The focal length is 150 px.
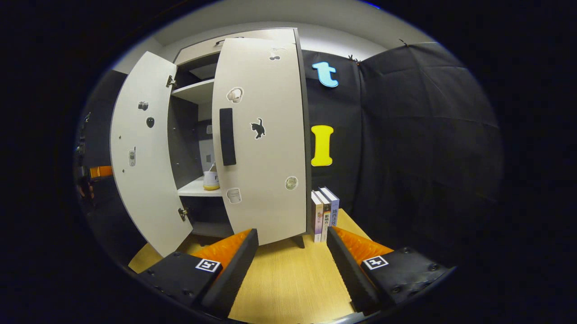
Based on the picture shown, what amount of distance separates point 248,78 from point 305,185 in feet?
1.333

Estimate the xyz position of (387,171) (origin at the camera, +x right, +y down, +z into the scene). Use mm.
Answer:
(634, 42, 771)

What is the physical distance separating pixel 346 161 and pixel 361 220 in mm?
572

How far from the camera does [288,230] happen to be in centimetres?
46.5

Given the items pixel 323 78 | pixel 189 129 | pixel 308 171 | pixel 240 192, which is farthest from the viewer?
pixel 323 78

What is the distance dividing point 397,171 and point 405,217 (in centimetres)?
32.9

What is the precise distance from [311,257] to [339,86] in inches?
46.71

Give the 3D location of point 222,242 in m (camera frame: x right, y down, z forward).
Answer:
(-0.060, 0.078, 0.101)

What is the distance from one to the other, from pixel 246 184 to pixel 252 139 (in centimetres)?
13.8

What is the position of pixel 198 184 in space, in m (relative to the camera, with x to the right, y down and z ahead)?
(-0.382, 0.092, 0.516)

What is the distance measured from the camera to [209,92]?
18.49 inches

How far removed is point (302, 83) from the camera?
1.238 feet

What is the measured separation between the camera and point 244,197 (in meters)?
0.373

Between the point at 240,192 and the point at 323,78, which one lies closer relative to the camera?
the point at 240,192

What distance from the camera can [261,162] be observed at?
382 millimetres

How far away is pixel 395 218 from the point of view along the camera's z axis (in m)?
0.671

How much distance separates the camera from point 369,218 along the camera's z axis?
35.56 inches

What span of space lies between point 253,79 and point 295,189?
39.4cm

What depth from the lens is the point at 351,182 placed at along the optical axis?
103.2 centimetres

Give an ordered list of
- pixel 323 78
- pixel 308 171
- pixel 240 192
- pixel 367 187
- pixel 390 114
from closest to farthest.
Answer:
pixel 240 192 < pixel 308 171 < pixel 390 114 < pixel 323 78 < pixel 367 187

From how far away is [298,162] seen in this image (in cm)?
42.9

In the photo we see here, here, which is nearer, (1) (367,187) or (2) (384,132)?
(2) (384,132)

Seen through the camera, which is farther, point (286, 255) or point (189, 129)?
point (189, 129)
